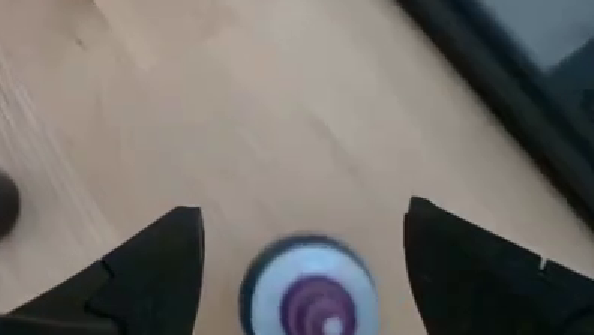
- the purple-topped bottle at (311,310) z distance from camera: 9.5 cm.
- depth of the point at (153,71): 20.7 cm.
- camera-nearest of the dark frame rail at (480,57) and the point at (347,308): The point at (347,308).
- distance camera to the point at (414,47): 21.6 cm.
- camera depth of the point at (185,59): 20.8 cm.
